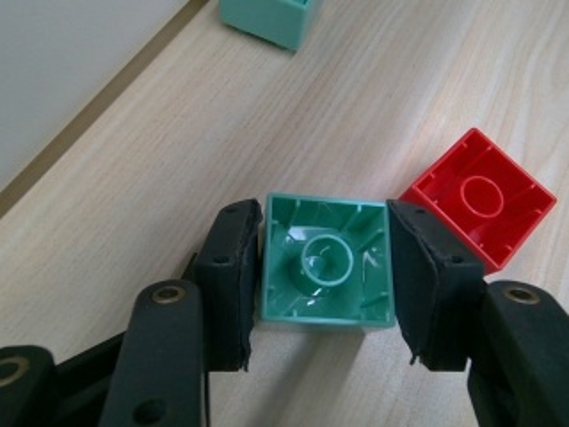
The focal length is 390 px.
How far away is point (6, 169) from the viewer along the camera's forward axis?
100mm

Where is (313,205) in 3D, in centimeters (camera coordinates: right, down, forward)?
(0.7, -0.2, 9.5)

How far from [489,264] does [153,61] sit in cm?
12.5

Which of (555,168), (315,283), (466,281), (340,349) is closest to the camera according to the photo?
(466,281)

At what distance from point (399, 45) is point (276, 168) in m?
0.077

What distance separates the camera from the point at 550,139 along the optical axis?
0.147 metres

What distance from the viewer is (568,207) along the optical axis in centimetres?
13.6

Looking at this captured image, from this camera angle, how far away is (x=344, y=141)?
0.134m

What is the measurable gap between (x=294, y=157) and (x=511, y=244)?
69 millimetres

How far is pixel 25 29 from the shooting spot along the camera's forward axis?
8.4 centimetres

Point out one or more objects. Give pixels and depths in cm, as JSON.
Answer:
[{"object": "teal brick", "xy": [326, 262], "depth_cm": 9.6}]

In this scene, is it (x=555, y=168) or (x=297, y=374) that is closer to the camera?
(x=297, y=374)

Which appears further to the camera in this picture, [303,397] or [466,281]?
[303,397]

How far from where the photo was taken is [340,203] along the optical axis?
9.3 cm

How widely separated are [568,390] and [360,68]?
13.2 centimetres

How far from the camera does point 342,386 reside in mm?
105

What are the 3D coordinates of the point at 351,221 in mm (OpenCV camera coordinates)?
(17, 2, 100)

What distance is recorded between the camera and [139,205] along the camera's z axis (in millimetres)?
116
